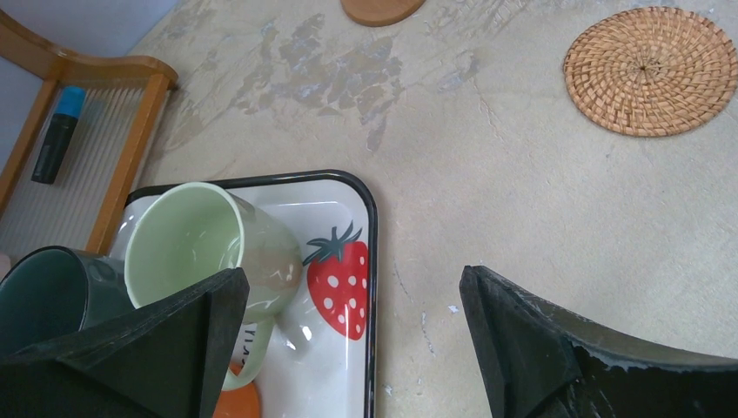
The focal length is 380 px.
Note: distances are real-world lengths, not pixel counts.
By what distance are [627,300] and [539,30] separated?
8.56 inches

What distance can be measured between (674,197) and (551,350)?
0.229 m

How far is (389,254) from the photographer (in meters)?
0.282

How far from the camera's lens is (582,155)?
265mm

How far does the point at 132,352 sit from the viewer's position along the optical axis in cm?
7.9

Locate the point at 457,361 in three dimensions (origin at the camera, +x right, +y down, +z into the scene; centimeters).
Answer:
(5.5, 9.9, 24.8)

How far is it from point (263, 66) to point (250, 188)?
138mm

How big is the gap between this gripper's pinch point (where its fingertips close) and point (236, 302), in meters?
0.045

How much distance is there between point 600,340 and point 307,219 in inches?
9.91

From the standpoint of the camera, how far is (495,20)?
12.50 inches

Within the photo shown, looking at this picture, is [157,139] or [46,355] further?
[157,139]

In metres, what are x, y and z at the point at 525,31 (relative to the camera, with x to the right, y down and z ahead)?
(0.124, -0.149, 0.306)

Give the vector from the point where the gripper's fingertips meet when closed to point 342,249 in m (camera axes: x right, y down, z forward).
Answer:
(-0.017, 0.003, 0.141)

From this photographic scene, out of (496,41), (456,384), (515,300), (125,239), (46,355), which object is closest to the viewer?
(46,355)

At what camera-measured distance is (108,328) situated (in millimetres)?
85

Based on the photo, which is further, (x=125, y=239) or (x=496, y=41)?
(x=125, y=239)

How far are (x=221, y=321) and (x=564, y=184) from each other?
23.8cm

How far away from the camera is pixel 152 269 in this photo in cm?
24.4

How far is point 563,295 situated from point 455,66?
19.9 cm

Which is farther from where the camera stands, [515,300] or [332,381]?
[332,381]

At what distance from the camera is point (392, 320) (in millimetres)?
268

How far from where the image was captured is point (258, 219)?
9.52 inches

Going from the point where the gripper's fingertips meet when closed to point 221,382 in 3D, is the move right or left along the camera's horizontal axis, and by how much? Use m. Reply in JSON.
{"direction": "left", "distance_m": 0.044}

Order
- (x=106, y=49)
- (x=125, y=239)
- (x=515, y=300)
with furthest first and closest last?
(x=106, y=49)
(x=125, y=239)
(x=515, y=300)

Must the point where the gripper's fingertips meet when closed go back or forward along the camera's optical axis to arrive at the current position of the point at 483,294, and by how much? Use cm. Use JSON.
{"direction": "back", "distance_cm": 1.9}

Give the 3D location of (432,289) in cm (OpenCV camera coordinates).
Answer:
(4.2, 5.5, 26.6)

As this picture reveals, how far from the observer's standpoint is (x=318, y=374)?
0.267 meters
